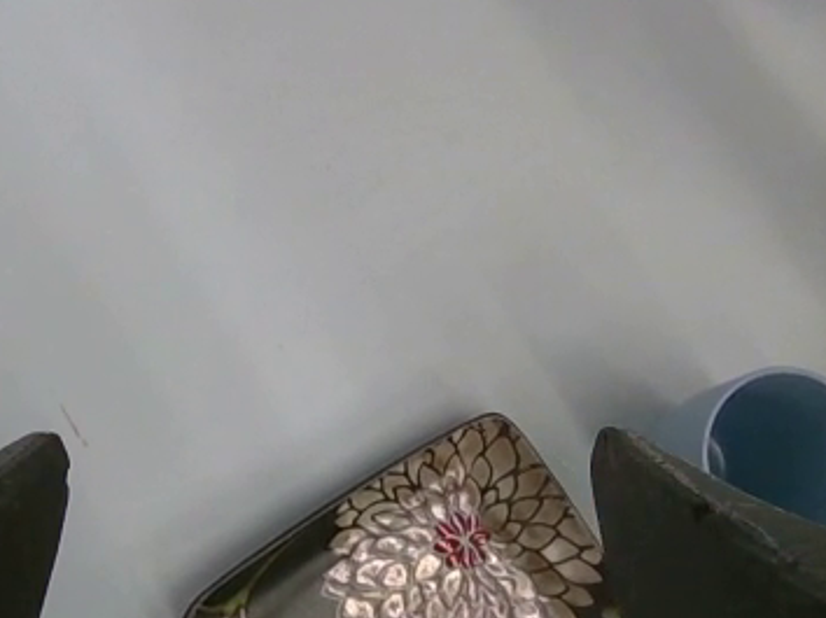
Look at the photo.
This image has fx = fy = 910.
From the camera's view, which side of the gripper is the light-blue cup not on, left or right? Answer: left
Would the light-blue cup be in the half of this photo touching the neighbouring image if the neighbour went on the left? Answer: no
